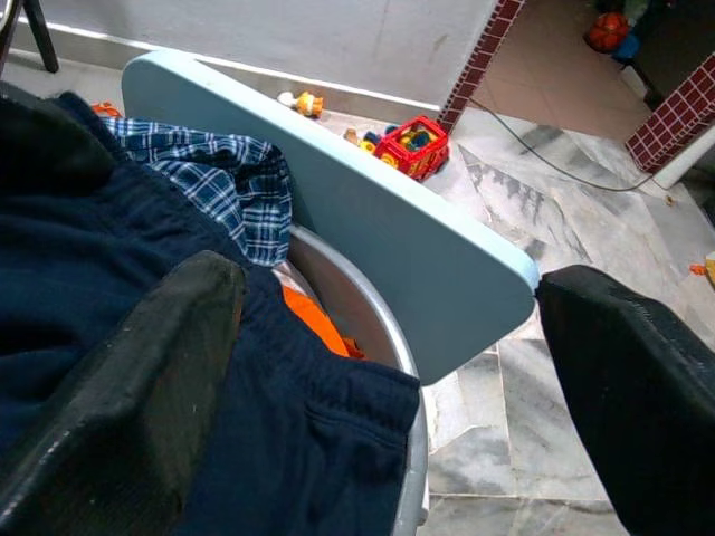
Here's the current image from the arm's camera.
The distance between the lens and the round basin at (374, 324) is 31 centimetres.
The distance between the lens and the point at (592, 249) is 133 centimetres.
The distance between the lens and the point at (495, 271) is 30 centimetres.
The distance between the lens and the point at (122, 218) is 21 centimetres.
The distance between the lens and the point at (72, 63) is 117 centimetres.
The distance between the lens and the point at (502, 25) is 117 centimetres.
